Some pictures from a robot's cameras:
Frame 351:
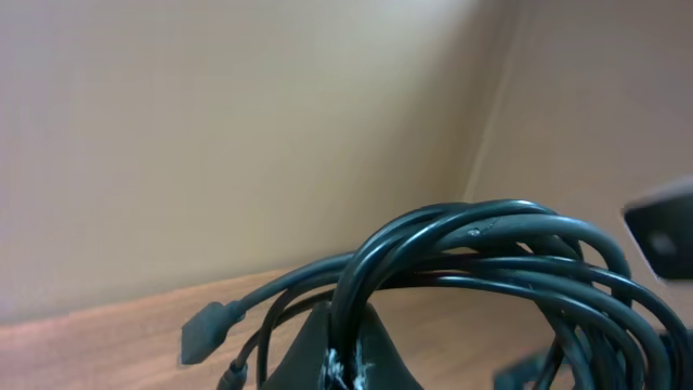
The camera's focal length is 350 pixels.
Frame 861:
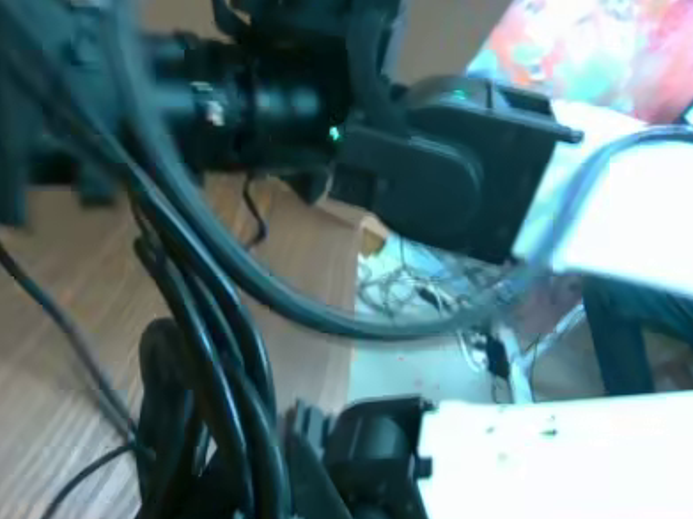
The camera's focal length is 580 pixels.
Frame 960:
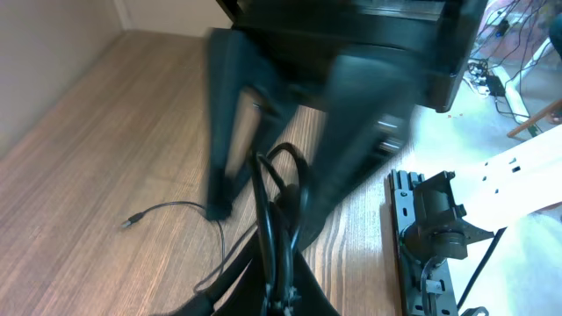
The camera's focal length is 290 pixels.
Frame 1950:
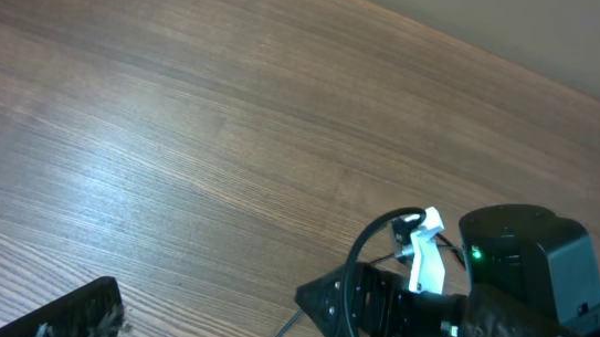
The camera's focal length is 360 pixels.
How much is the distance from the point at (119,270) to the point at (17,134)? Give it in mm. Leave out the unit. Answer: 202
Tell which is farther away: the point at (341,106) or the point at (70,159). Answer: point at (341,106)
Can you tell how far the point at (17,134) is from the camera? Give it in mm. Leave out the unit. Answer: 409
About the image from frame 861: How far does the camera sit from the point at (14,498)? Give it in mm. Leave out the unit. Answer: 342
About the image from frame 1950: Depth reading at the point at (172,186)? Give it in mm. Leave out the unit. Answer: 420
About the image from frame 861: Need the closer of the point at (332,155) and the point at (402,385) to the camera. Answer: point at (332,155)
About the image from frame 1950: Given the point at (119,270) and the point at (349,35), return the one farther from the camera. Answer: point at (349,35)
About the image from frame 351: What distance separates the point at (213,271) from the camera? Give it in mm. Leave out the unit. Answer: 649
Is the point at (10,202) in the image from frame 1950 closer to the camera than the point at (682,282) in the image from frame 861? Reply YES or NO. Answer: NO
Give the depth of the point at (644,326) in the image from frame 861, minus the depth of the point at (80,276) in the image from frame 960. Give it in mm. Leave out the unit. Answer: 1129
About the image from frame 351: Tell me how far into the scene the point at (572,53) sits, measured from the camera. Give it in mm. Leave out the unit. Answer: 721
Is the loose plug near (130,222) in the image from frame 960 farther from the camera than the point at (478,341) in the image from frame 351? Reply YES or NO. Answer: NO
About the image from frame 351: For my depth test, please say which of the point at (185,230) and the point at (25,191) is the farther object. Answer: point at (185,230)
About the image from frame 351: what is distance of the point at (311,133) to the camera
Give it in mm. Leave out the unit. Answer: 641
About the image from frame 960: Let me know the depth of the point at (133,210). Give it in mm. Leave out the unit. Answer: 483
